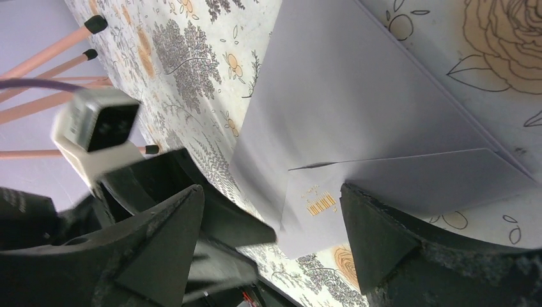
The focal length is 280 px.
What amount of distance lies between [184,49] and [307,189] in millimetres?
154

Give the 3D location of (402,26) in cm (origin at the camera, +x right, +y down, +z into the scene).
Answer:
(4.2, -4.2, 8.9)

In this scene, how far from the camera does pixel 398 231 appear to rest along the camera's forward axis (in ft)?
0.273

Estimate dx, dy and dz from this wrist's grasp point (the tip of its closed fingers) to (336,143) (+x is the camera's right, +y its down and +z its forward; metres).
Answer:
(0.033, -0.025, -0.008)

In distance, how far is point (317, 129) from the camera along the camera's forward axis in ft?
0.485

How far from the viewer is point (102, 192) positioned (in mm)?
181

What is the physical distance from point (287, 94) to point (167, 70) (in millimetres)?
193

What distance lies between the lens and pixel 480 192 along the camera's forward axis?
0.095m

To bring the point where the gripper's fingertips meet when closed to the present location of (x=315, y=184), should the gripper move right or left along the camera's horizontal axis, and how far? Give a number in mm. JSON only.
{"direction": "right", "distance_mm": 27}

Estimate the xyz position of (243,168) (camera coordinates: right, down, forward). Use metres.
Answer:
(-0.028, 0.011, 0.257)

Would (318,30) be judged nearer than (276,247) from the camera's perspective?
Yes

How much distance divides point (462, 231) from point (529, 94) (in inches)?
2.31

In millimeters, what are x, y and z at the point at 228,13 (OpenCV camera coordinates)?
(-26, -83, 159)

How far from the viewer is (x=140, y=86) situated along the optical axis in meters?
0.432

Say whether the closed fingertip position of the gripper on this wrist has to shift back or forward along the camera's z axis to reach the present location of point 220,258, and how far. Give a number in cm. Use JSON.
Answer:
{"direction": "forward", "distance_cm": 3.9}

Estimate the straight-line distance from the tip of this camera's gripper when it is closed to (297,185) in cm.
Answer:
4.6

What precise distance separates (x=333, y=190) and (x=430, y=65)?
0.299 ft

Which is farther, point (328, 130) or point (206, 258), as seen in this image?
point (206, 258)

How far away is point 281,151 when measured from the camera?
0.189 m

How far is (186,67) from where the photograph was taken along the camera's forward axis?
0.808 feet

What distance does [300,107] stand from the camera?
15.0 cm

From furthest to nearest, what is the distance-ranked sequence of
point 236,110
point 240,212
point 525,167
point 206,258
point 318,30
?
1. point 240,212
2. point 236,110
3. point 206,258
4. point 318,30
5. point 525,167

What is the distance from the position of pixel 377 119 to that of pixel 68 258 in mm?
109

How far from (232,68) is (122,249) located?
0.141 metres

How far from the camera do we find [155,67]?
320 mm

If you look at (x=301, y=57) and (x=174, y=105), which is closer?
(x=301, y=57)

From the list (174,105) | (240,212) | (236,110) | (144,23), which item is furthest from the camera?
(174,105)
